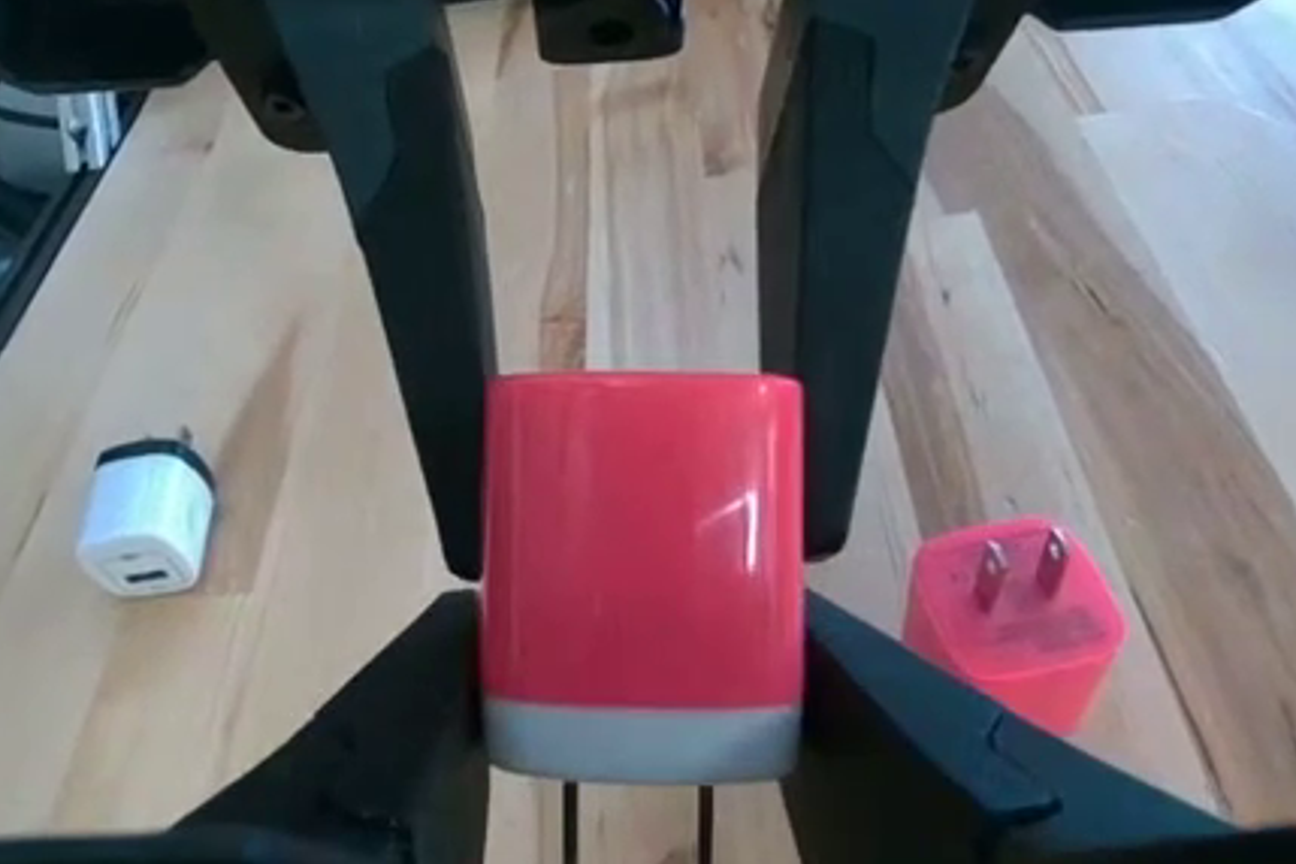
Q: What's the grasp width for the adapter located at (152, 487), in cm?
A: I'd put it at 3.2 cm.
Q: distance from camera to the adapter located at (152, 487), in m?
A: Roughly 0.270 m.
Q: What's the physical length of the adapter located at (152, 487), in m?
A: I make the adapter located at (152, 487) about 0.045 m.
